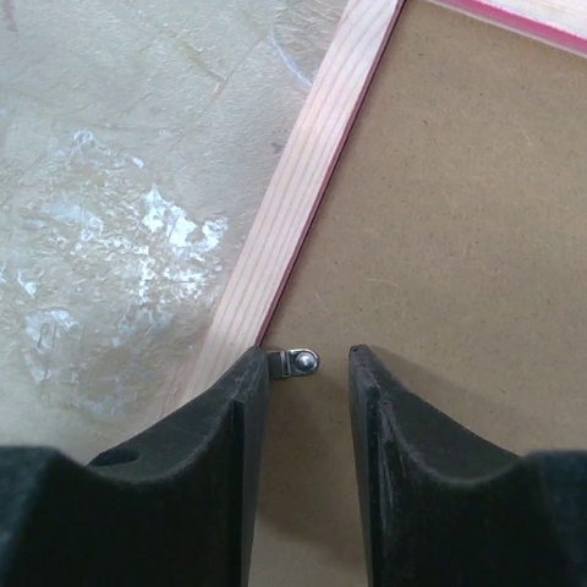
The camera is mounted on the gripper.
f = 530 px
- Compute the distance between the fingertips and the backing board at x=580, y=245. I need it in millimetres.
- Around 86 mm to the backing board at x=580, y=245.
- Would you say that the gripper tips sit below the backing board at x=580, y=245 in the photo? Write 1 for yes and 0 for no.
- 1.
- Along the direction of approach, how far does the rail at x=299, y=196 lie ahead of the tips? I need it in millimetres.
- That'd be 43 mm.
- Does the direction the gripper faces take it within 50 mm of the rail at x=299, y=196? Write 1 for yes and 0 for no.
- 1
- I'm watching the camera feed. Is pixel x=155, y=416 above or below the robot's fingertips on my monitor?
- In the image, pixel x=155, y=416 is below the robot's fingertips.
